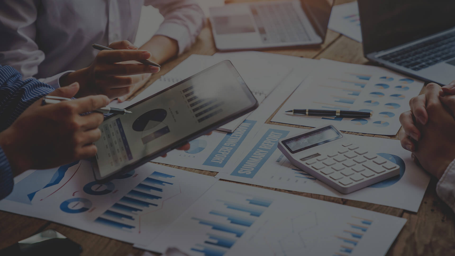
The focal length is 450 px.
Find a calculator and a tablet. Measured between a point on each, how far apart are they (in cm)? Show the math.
Calculator: at (336, 159), depth ~ 59.8 cm
Tablet: at (170, 119), depth ~ 60.2 cm
Offset across the image ~ 22.6 cm
Depth offset = 60.2 - 59.8 = 0.4 cm
Total distance = sqrt(offset across the image**2 + depth offset**2) = sqrt(22.6**2 + 0.4**2) = 22.6 cm
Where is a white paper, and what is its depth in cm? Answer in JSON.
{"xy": [275, 225], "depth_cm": 53.2}
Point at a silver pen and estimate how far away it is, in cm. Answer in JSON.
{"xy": [100, 110], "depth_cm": 57.3}
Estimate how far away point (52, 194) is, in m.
0.597
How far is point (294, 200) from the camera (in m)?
0.564
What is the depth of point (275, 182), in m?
0.593
